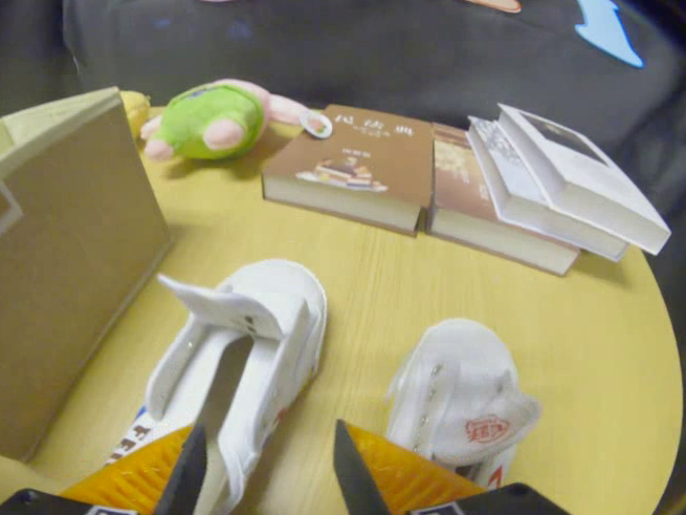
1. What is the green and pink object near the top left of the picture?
A plush toy
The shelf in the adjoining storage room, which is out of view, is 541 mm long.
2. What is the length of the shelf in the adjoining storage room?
The shelf in the adjoining storage room is 541 mm long.
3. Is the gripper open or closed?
It is open
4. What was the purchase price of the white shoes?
The photo cannot show this
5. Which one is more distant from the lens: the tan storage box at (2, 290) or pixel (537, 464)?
pixel (537, 464)
